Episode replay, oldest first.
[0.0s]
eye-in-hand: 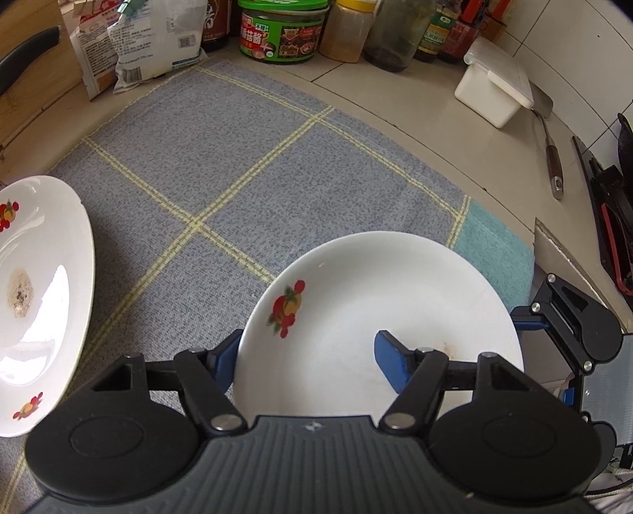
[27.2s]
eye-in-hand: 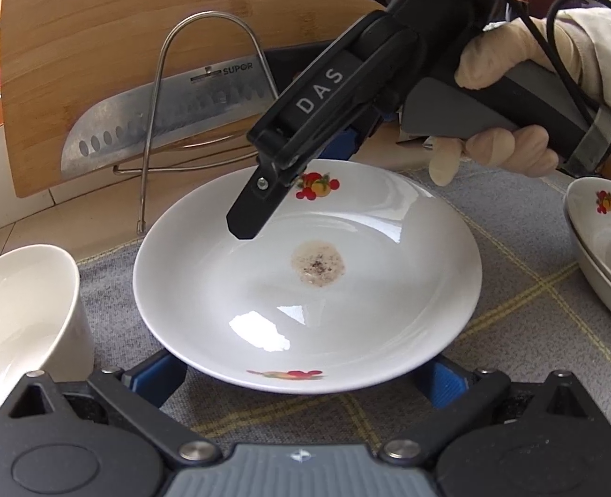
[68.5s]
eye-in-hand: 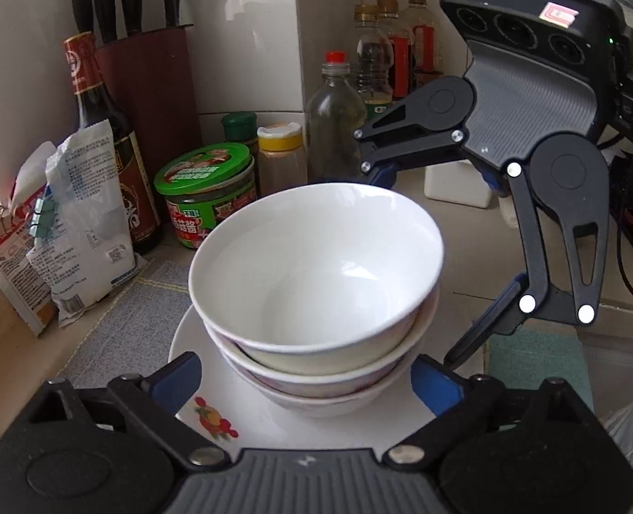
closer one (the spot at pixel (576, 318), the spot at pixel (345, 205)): The spot at pixel (576, 318)
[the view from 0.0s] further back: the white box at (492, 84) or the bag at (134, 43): The white box
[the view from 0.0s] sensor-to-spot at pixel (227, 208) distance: 188 mm
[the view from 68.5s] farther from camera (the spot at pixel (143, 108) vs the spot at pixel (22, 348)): The spot at pixel (143, 108)
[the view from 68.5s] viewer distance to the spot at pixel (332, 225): 193 mm
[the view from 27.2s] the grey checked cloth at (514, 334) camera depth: 162 mm
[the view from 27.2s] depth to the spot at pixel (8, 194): 272 mm
